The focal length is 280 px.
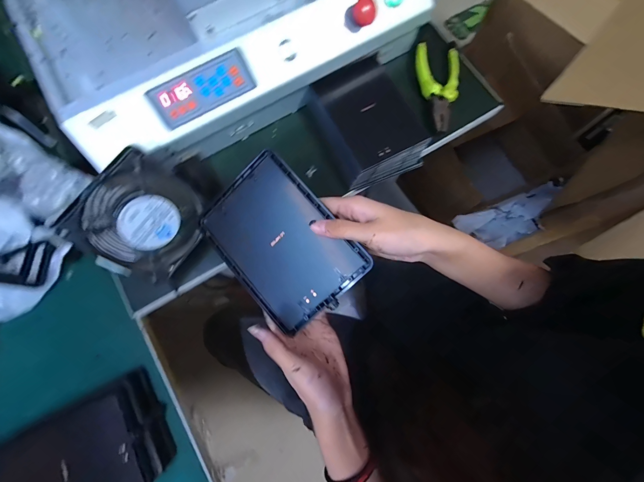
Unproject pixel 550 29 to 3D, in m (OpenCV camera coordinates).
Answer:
(0.545, -0.506, 0.680)

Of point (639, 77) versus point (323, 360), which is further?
point (639, 77)

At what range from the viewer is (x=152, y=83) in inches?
12.35

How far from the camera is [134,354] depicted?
418mm

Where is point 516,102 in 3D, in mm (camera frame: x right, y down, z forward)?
(488, -350, 716)

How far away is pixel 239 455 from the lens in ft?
3.405

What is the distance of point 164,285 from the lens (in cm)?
36.0

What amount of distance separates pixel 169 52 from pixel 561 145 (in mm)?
821

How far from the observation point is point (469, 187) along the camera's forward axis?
0.630 meters

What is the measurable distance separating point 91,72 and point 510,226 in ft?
2.446

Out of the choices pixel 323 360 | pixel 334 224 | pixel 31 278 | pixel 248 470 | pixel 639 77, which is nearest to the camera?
pixel 334 224

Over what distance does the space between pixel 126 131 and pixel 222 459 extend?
1140mm

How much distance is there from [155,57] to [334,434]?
0.436m

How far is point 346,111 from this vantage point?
0.384 meters

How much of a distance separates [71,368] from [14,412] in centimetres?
6.9

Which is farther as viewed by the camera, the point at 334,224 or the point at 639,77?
the point at 639,77

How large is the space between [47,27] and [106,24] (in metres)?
0.065

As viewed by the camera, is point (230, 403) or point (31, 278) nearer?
point (31, 278)

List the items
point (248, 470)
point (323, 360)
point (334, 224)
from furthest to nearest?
1. point (248, 470)
2. point (323, 360)
3. point (334, 224)

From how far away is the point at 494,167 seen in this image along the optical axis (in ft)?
3.022

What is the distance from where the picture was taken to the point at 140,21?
32.1 centimetres

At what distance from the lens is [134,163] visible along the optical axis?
0.295 meters

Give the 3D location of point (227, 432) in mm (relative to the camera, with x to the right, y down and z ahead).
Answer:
(-348, 705, 1044)
